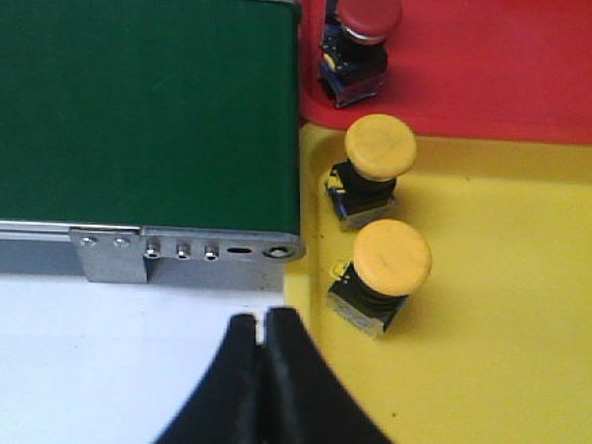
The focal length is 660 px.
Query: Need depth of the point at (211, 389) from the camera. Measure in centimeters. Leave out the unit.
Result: 8.7
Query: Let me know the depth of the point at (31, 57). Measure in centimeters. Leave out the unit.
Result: 34.5
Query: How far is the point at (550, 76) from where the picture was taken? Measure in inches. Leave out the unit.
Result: 18.5
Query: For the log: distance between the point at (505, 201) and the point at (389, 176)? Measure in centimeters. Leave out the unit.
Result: 11.6
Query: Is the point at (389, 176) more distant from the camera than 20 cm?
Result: yep
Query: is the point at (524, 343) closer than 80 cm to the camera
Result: yep
